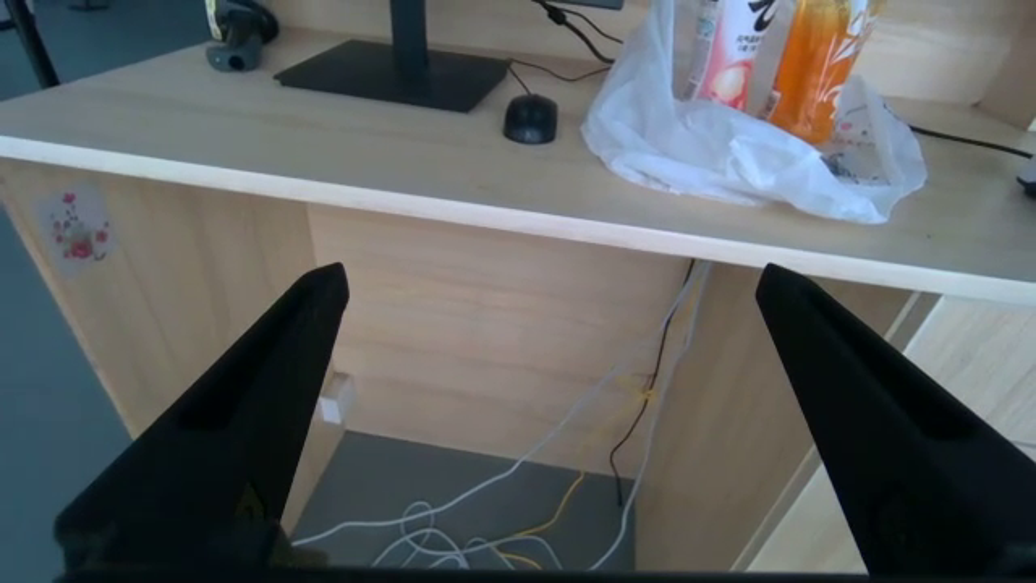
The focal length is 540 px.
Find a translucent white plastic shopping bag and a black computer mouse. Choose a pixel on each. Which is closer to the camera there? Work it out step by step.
Translucent white plastic shopping bag: at (685, 146), depth ≈ 42.7 cm
Black computer mouse: at (530, 120), depth ≈ 51.2 cm
Comparison: 42.7 < 51.2
Closer: translucent white plastic shopping bag
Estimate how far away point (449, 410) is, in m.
1.29
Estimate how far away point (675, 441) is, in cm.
100.3
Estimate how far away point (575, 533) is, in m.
1.22
